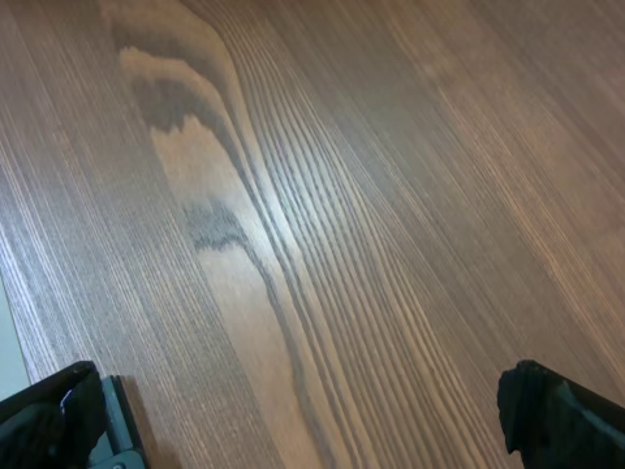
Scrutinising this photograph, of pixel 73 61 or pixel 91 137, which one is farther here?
pixel 73 61

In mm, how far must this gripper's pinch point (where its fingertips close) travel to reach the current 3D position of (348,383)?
245

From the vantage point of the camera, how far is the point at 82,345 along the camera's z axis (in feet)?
1.032

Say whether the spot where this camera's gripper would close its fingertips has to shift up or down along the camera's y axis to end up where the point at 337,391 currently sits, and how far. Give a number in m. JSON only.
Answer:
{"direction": "down", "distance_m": 0.086}

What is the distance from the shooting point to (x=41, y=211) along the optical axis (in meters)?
0.346

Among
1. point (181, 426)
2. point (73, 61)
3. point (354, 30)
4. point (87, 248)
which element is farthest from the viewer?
point (354, 30)

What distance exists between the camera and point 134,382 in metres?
0.310

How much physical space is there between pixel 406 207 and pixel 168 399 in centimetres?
25.0

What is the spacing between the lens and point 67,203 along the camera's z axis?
350 millimetres

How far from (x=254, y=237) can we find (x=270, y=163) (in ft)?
0.236

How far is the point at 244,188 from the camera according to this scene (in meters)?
0.371

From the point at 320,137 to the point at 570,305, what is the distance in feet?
0.874

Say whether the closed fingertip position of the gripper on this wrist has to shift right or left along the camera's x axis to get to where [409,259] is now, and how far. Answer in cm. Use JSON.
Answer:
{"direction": "right", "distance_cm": 8.5}

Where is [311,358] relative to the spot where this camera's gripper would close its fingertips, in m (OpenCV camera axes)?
(0.001, 0.063, 0.233)

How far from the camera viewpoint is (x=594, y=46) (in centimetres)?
47.5

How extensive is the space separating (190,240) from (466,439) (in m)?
0.268

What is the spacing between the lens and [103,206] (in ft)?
1.157

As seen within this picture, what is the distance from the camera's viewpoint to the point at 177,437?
0.987ft

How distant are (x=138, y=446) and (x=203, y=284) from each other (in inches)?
4.83

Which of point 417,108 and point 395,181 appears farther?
point 417,108

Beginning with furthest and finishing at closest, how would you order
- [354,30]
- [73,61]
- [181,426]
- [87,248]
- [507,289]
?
[354,30], [73,61], [507,289], [87,248], [181,426]

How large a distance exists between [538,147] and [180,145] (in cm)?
34.4

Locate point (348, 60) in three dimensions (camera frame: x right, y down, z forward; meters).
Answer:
(0.036, -0.177, 0.430)

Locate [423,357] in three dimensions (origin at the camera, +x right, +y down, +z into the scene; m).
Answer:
(0.089, 0.098, 0.337)

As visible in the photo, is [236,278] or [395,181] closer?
[236,278]

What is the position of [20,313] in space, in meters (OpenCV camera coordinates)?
(-0.223, 0.060, 0.318)

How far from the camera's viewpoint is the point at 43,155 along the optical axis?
36.2 cm
